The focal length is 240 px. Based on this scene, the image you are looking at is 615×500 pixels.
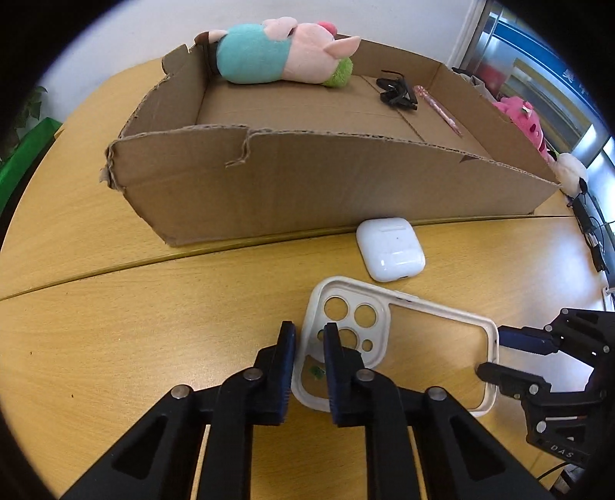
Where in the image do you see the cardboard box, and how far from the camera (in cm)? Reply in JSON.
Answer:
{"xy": [307, 184], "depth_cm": 10.4}

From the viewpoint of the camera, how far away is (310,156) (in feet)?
0.283

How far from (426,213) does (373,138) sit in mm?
106

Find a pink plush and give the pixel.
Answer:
(527, 119)

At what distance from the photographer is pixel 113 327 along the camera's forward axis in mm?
112

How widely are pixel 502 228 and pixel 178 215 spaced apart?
305 millimetres

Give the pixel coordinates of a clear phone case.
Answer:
(434, 346)

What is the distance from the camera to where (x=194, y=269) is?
0.452ft

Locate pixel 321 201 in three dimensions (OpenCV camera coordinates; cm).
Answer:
(0.7, -3.4, 12.2)

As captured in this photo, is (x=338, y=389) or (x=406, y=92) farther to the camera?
(x=406, y=92)

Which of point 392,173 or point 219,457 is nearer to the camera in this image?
point 219,457

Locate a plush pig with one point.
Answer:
(280, 53)

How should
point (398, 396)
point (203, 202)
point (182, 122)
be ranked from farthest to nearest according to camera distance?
point (182, 122), point (203, 202), point (398, 396)

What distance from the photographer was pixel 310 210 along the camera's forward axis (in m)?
0.129

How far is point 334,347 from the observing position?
9.9 centimetres

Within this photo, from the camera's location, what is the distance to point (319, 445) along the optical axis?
0.336 feet

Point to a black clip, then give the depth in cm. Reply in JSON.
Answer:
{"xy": [396, 92], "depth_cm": 27.3}

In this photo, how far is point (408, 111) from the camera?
0.268 m

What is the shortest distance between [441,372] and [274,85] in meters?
0.363

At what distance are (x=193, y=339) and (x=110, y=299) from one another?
72 millimetres

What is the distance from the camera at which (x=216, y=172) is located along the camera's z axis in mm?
83

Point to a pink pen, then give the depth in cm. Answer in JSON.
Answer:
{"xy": [436, 106], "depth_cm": 29.2}

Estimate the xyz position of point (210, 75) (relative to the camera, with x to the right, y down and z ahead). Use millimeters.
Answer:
(-146, -283, 242)
